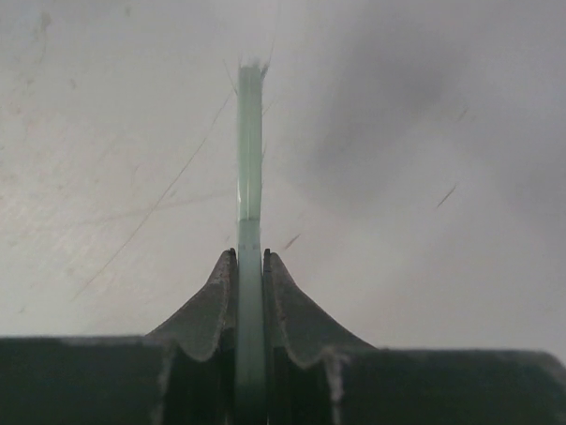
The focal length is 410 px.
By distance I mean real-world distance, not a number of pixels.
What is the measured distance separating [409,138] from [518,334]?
20.5 centimetres

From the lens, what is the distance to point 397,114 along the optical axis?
354mm

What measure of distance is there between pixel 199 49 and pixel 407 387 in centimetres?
35.1

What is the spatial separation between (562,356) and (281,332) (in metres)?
0.411

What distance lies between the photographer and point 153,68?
13.28 inches

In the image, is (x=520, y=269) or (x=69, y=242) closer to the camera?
(x=69, y=242)

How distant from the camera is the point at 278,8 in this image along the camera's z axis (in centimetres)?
33.9

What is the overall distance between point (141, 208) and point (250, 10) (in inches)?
7.59

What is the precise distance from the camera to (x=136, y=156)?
34.3 cm

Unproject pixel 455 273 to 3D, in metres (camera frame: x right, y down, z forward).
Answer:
(0.153, 0.054, 0.370)

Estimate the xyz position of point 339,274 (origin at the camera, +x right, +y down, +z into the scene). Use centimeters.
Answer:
(5.0, 5.5, 36.4)

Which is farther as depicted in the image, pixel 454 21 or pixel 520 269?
pixel 520 269

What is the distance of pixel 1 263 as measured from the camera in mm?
345

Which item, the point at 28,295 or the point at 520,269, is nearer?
the point at 28,295

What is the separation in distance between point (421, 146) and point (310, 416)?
0.347 metres

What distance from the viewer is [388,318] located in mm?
370

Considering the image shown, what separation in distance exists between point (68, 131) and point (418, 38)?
0.310 m

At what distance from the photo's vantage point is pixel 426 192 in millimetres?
362

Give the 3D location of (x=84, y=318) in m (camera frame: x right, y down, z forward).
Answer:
(-0.180, 0.096, 0.354)

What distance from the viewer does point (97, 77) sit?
1.099ft

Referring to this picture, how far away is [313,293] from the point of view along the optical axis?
36.4 cm
